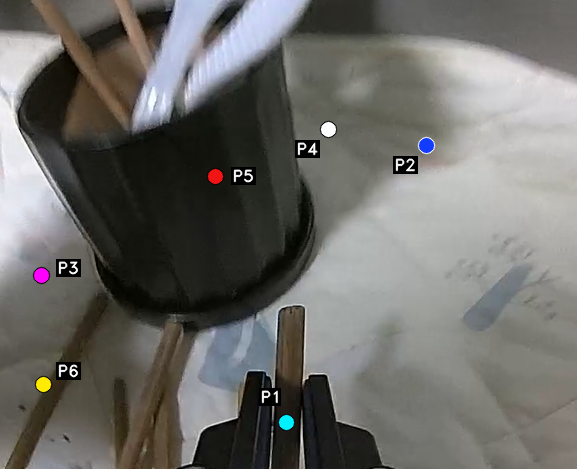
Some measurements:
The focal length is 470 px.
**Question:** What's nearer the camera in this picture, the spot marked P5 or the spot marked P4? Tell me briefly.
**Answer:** The spot marked P5 is the nearer one.

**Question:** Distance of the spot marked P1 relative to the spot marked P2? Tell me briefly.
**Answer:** Approximately 7.7 inches.

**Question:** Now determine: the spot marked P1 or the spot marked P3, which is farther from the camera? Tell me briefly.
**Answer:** The spot marked P3.

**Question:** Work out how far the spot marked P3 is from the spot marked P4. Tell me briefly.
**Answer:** Just about 7.4 inches.

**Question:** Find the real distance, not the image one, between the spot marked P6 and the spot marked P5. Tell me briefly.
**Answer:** The distance is about 5.4 inches.

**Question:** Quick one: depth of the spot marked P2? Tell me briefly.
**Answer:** It's about 10.2 inches away.

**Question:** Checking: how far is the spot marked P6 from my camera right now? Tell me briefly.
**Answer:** Looks like 7.7 inches.

